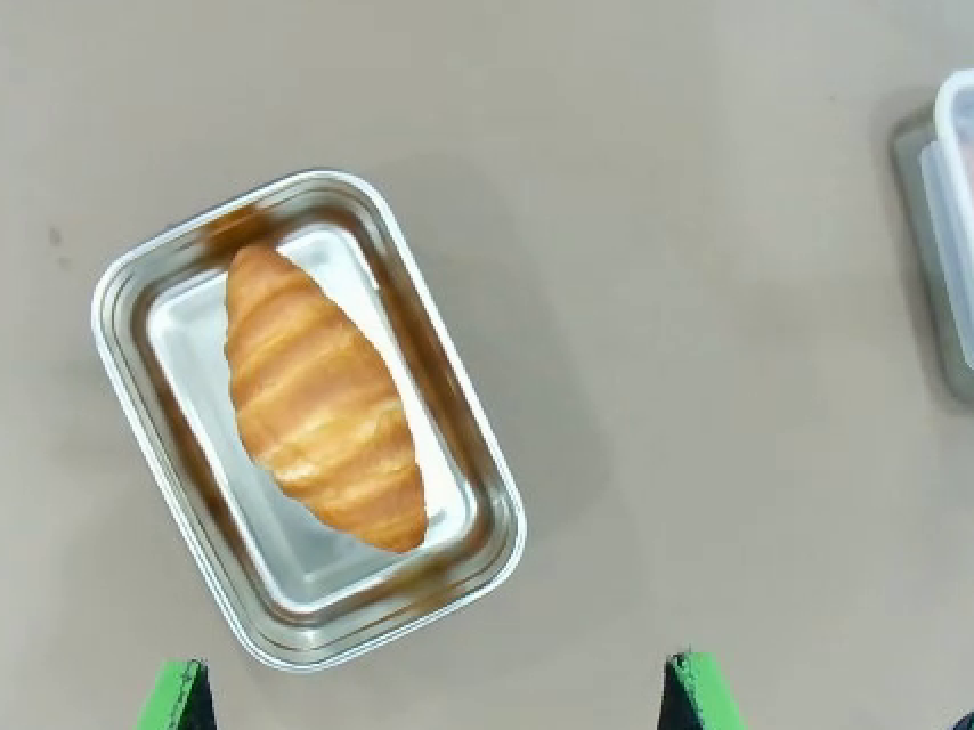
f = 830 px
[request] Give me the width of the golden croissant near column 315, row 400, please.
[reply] About 2.6 inches, judging by the image.
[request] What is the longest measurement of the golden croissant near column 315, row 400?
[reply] 5.1 inches, roughly.
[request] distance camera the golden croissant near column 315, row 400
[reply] Looks like 12.9 inches.
